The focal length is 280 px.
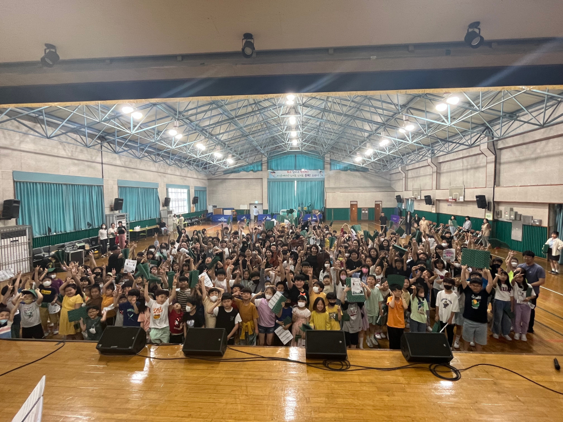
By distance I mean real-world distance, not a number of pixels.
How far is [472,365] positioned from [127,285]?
4505mm

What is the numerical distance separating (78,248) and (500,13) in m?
13.1

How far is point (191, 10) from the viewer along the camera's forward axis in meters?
1.75

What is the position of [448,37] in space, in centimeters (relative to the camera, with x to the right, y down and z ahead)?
(122, -127, 203)

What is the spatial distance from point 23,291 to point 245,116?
11.9m

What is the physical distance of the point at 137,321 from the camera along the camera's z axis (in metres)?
3.74

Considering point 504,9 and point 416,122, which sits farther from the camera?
point 416,122

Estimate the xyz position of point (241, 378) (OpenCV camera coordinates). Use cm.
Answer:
(-37, 153, 254)

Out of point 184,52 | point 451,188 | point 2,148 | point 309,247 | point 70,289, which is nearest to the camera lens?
point 184,52

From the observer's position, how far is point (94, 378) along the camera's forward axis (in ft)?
8.43

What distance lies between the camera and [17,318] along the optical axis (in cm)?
391

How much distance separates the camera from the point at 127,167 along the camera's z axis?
49.7 feet

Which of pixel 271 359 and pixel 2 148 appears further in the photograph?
pixel 2 148

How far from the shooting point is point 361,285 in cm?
401

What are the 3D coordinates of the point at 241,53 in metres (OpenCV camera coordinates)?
(-0.32, -1.27, 2.24)

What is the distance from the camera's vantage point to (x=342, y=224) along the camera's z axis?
22953 millimetres

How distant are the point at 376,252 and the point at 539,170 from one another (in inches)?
340

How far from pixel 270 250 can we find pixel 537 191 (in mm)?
9922

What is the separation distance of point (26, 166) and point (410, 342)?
1236cm

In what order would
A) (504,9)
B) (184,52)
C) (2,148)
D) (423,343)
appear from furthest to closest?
1. (2,148)
2. (423,343)
3. (184,52)
4. (504,9)

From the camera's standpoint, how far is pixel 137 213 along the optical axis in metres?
15.9

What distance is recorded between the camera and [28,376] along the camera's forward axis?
8.56 feet

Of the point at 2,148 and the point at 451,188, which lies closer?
the point at 2,148
